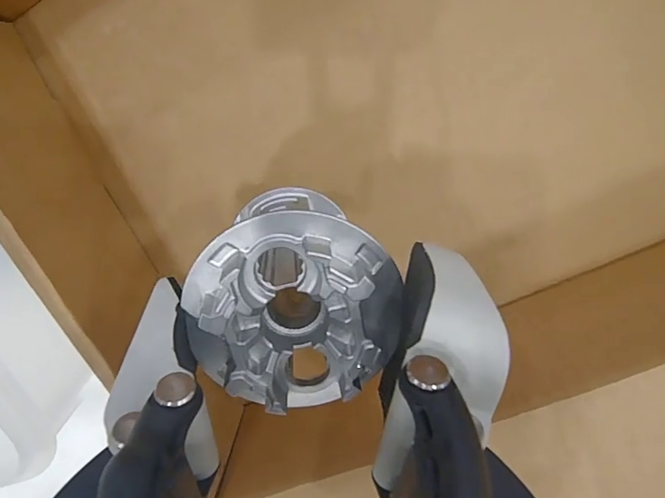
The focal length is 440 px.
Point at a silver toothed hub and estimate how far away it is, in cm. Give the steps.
Position in the image: (292, 304)
Edges: (216, 238), (370, 378)
Size in pixels = sqrt((370 - 216)^2 + (378 - 238)^2) = 208 px
Physical size: about 5.3 cm
Depth = focal length * physical size / size in pixels = 440 * 5.3 / 208 = 11.2 cm
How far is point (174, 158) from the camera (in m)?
0.18
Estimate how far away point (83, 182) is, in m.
0.18
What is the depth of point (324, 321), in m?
0.11
